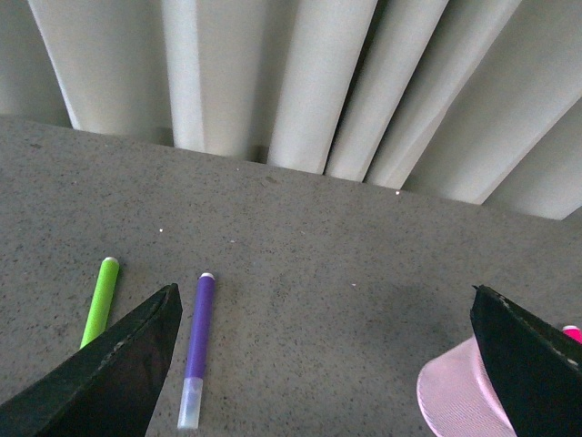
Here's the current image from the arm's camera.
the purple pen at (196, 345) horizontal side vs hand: left
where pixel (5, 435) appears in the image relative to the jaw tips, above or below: below
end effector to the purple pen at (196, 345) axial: 14cm
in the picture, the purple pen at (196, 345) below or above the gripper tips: below
